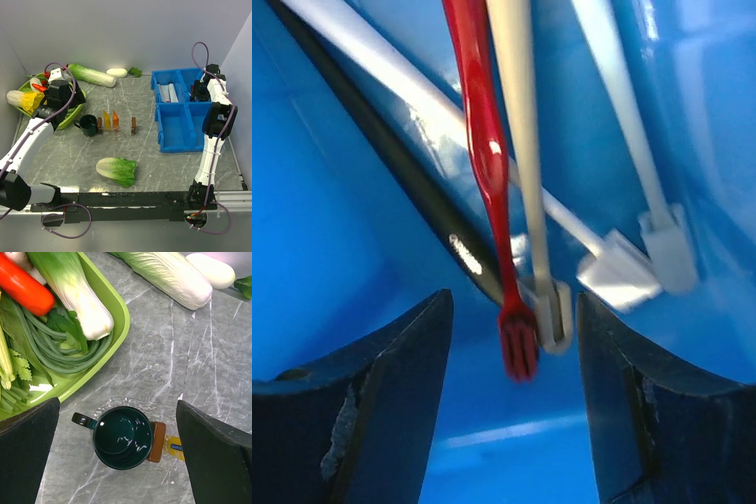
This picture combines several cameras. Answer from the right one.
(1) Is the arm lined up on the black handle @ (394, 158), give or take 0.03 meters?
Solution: Nope.
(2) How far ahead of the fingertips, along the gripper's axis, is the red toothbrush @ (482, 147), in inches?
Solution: 1.3 inches.
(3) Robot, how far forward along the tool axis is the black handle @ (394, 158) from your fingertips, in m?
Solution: 0.048 meters.
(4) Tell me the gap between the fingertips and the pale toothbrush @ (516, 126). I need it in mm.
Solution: 60 millimeters.
